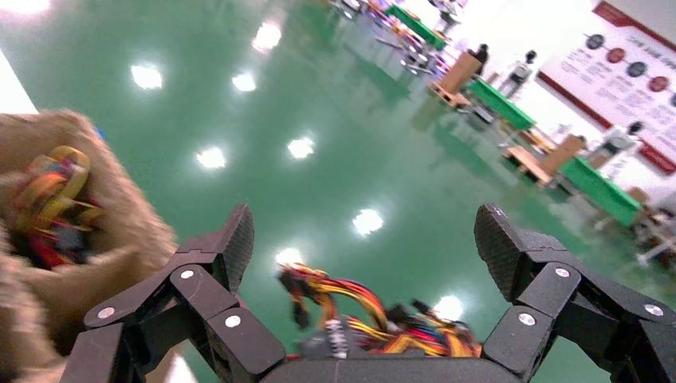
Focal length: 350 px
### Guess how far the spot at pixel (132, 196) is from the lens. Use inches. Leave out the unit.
12.9

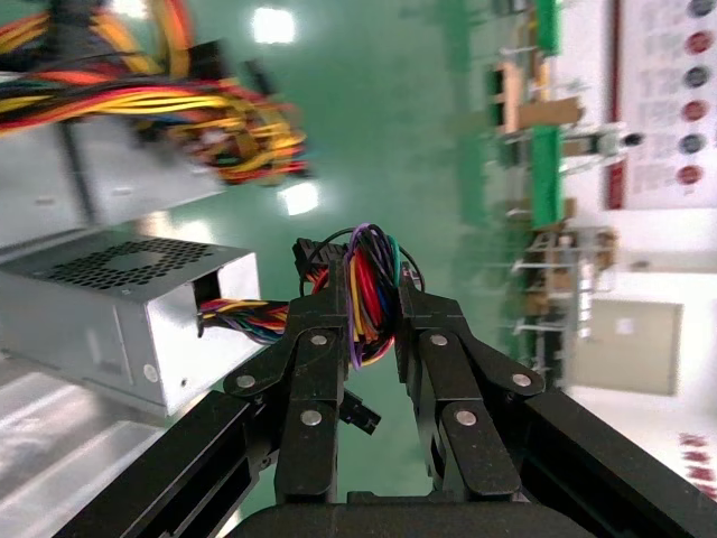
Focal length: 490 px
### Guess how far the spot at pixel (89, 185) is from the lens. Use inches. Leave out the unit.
8.5

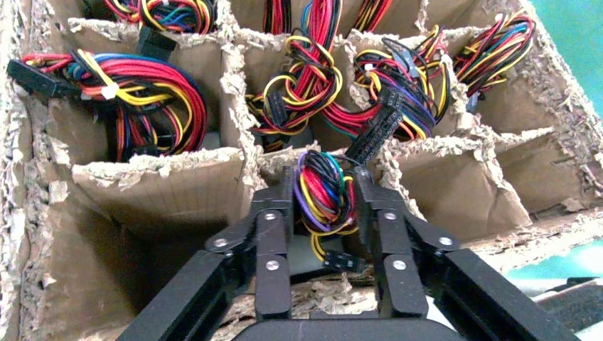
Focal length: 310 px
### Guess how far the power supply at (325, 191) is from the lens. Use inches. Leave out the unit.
5.8

